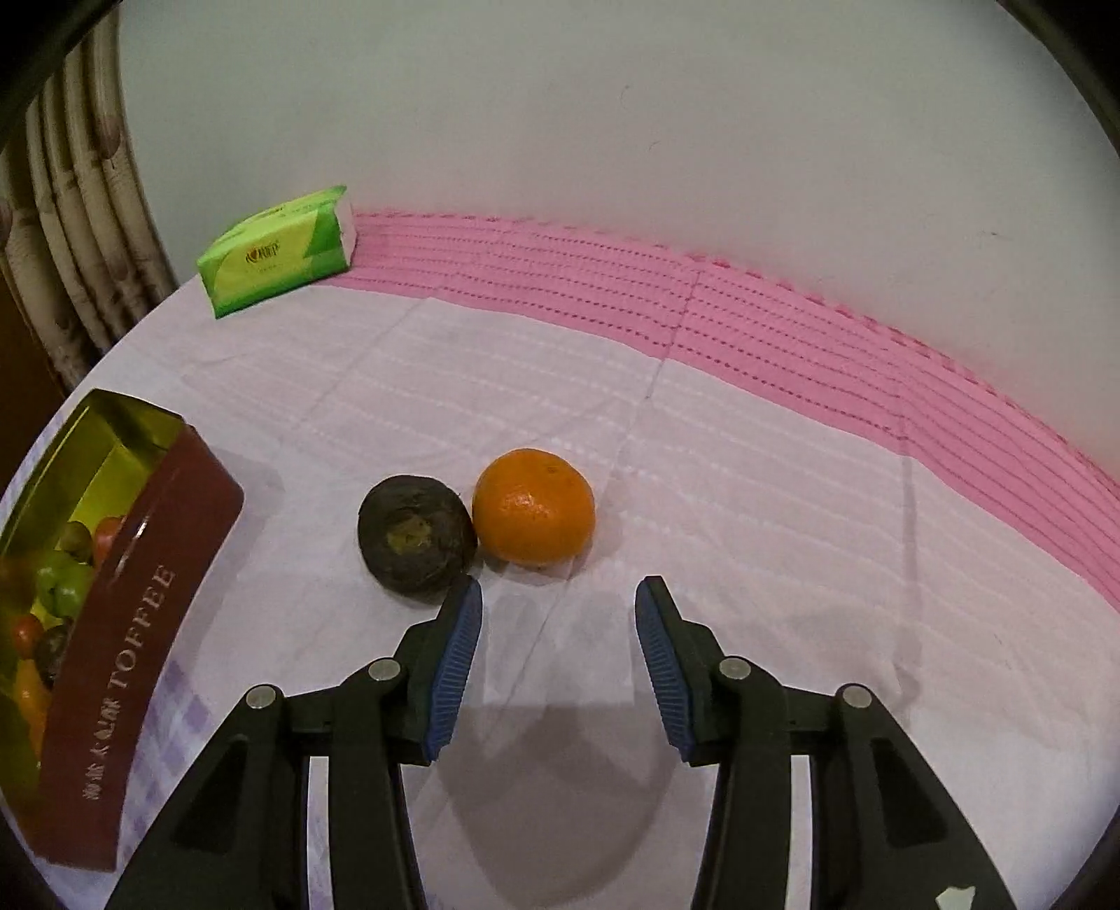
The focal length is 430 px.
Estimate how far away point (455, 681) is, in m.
0.08
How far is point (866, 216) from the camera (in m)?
0.20
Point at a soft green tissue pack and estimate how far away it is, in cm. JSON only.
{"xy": [301, 241], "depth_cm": 25.5}
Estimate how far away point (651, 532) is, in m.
0.15
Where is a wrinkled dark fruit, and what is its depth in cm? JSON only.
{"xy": [418, 538], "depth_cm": 12.4}
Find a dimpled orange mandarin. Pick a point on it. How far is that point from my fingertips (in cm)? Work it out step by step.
Where the fingertips would meet: at (562, 594), depth ≈ 12.9 cm
Dimpled orange mandarin: at (534, 507), depth ≈ 12.4 cm
Ahead = object depth − fingertip depth = 12.4 − 12.9 = -0.5 cm
Right of the fingertips ≈ -0.8 cm
Down from the fingertips ≈ -2.7 cm
Straight-line distance = √(ahead² + right² + down²) = √((-0.5)² + (-0.8)² + (-2.7)²) = 2.9 cm
